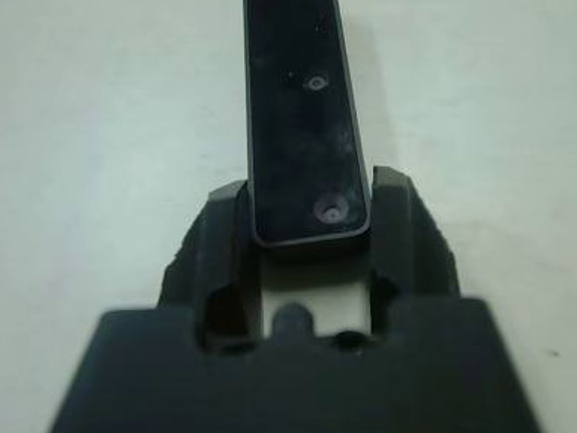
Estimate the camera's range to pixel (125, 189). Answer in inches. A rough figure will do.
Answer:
5 in
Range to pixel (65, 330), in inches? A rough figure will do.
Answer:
5 in
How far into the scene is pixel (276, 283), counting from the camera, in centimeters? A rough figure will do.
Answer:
11 cm
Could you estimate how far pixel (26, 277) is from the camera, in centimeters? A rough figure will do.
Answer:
12 cm
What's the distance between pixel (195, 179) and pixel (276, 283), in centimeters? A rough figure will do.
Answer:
4 cm
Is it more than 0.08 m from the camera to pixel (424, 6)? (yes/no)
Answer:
yes
